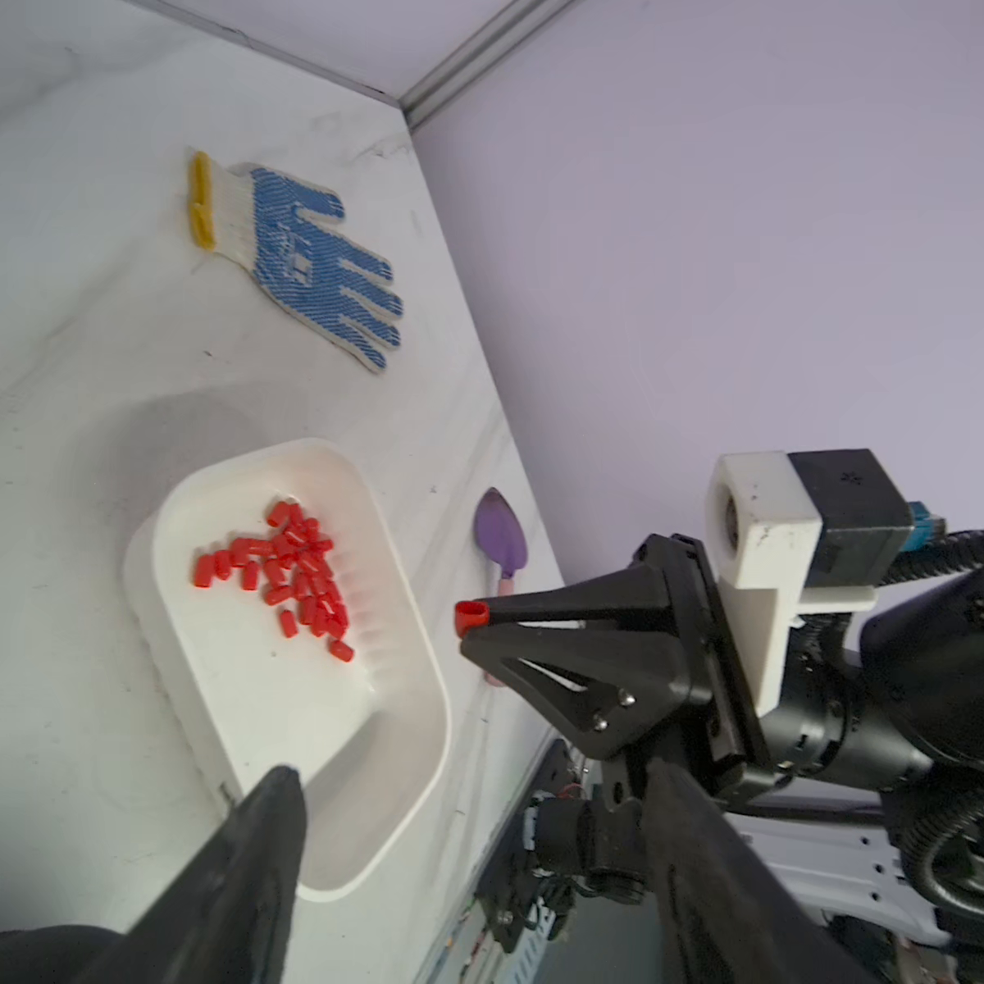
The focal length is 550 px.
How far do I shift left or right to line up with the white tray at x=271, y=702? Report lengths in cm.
left: 14.4 cm
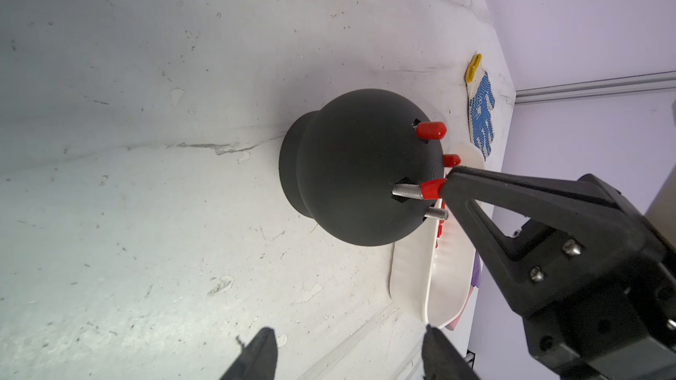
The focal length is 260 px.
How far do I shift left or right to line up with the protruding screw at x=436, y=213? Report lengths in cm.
right: 5.9 cm
